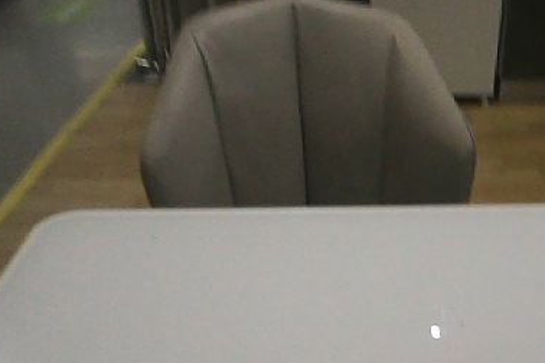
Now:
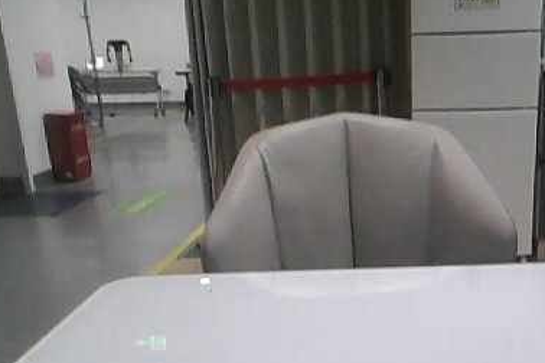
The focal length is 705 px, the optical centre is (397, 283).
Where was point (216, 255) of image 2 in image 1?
[157, 171]
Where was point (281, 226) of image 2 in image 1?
[226, 132]
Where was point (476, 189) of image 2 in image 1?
[436, 98]
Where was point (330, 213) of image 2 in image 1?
[279, 116]
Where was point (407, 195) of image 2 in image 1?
[362, 98]
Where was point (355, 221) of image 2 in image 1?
[306, 123]
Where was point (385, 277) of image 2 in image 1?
[336, 220]
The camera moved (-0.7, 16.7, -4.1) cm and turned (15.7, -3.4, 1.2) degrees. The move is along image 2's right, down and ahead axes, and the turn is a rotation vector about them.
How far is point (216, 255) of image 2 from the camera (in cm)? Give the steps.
Match in image 1: (157, 171)
Lens distortion: small
With the camera's turn undone = (157, 171) rotated by (-15.7, 3.4, -1.2) degrees = (204, 370)
Parallax in y = 370 - 255 = 115 px
Pixels from centre = 370 - 283 = 87 px
Depth = (focal length × move down - pixels from centre × move ahead) / parallax = (705 × 16.7 - 87 × (-4.1)) / 115 = (11773.5 - (-356.7)) / 115 = 12130.2 / 115 = 105.5 cm
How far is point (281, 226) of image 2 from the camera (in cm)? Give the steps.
Match in image 1: (226, 132)
Lens distortion: small
With the camera's turn undone = (226, 132) rotated by (-15.7, 3.4, -1.2) degrees = (272, 331)
Parallax in y = 331 - 226 = 105 px
Pixels from centre = 331 - 283 = 48 px
Depth = (focal length × move down - pixels from centre × move ahead) / parallax = (705 × 16.7 - 48 × (-4.1)) / 105 = (11773.5 - (-196.8)) / 105 = 11970.3 / 105 = 114.0 cm
